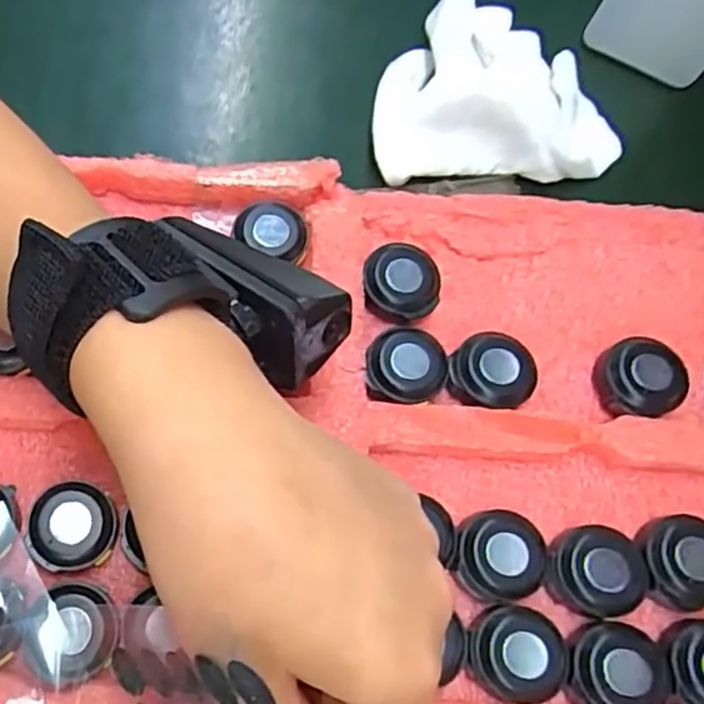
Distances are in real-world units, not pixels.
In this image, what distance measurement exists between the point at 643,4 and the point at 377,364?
21.7 centimetres

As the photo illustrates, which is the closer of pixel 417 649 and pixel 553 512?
pixel 417 649

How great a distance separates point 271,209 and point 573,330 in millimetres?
125

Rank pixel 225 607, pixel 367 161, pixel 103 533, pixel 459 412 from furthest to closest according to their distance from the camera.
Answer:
pixel 367 161 → pixel 459 412 → pixel 103 533 → pixel 225 607

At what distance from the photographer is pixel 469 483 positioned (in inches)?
10.50

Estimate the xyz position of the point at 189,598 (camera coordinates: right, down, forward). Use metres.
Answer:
(-0.036, 0.054, 0.150)

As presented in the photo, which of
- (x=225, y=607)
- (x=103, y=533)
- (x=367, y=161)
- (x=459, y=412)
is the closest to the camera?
(x=225, y=607)

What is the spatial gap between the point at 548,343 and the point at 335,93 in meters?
0.145

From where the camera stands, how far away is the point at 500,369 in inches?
10.74

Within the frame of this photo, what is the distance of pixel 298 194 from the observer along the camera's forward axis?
28.5 centimetres

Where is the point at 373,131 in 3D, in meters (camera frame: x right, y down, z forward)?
(0.005, -0.094, 0.320)

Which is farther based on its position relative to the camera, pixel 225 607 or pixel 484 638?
pixel 484 638

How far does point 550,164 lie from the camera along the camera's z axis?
0.331 metres

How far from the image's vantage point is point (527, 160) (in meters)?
0.330

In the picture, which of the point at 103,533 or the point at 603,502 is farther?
the point at 603,502

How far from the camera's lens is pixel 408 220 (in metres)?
0.301

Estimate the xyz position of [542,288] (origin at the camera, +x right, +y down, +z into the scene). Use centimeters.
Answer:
(7.0, -2.4, 30.4)

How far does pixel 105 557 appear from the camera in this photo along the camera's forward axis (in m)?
0.221

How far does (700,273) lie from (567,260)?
53 millimetres

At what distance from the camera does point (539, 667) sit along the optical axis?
0.237 m

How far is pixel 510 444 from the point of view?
26.6 cm

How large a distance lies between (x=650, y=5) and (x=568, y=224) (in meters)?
0.117

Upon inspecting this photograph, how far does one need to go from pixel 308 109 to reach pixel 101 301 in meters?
0.201
